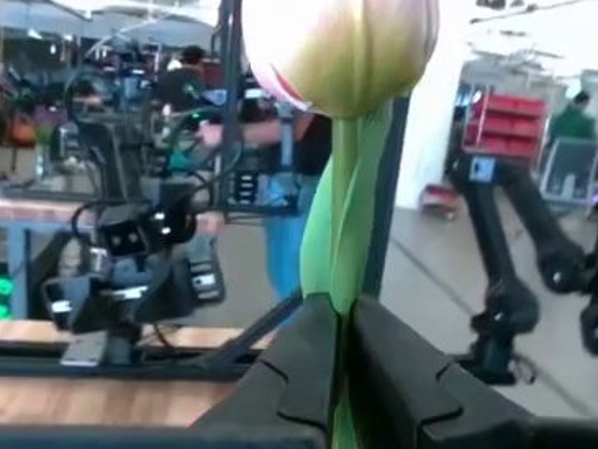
Q1. What is the Euclidean distance between the pink tulip near (338, 13) and pixel (339, 279)? A rough figure will do.
A1. 47 mm

Q2. How far does pixel (169, 230) lie from the point of view of this shot? A rough figure will do.
A2. 591 mm

